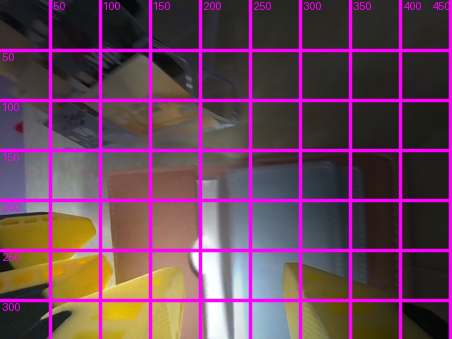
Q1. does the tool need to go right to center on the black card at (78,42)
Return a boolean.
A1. False

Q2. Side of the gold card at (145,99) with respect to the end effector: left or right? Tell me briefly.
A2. From what I can see, left.

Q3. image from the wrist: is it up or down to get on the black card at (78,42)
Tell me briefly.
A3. Camera frame says up.

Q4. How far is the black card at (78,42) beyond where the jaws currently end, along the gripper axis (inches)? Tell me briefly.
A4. 3.6in.

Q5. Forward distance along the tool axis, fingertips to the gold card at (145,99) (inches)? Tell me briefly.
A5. It's 3.4in.

